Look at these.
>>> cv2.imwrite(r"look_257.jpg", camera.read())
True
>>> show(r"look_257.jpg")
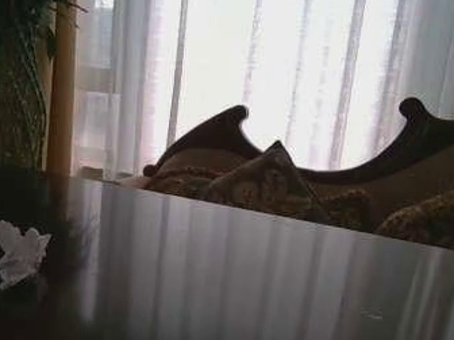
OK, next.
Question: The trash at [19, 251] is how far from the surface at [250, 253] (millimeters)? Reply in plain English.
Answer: Taking depth into account, the surface at [250, 253] and the trash at [19, 251] are 191 mm apart.

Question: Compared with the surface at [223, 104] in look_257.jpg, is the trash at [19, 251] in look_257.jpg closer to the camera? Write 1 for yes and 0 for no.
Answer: 1

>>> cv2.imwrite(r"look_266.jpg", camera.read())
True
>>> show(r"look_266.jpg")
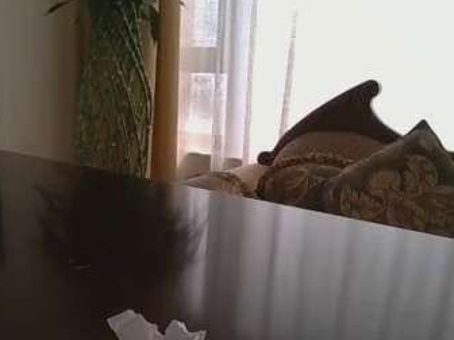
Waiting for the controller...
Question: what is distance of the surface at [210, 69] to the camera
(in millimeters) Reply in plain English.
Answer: The range from the camera to the surface at [210, 69] is 2696 mm.

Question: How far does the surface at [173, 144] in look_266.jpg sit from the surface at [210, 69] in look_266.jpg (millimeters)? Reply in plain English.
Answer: The real-world distance between the surface at [210, 69] in look_266.jpg and the surface at [173, 144] in look_266.jpg is approximately 416 mm.

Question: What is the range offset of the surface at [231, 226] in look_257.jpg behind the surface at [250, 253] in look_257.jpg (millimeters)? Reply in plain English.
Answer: How much farther the surface at [231, 226] in look_257.jpg is than the surface at [250, 253] in look_257.jpg from the camera: 87 mm.

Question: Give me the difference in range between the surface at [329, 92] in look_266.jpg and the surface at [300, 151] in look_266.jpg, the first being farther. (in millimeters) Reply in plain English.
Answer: Along the depth axis, the surface at [329, 92] in look_266.jpg lies beyond the surface at [300, 151] in look_266.jpg by 633 mm.

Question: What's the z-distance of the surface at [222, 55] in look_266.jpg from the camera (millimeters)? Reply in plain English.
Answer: In camera coordinates, the surface at [222, 55] in look_266.jpg has a depth of 2629 mm.

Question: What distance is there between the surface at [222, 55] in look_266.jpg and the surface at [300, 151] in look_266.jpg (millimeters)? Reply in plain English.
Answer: The distance separating the surface at [222, 55] in look_266.jpg and the surface at [300, 151] in look_266.jpg is roughly 1049 mm.

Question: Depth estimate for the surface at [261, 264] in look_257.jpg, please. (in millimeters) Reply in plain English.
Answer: The range from the camera to the surface at [261, 264] in look_257.jpg is 409 mm.

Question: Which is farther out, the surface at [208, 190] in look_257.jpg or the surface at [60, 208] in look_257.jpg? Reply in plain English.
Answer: Seen from the camera, of the surface at [208, 190] in look_257.jpg and the surface at [60, 208] in look_257.jpg the further one is the surface at [208, 190] in look_257.jpg.

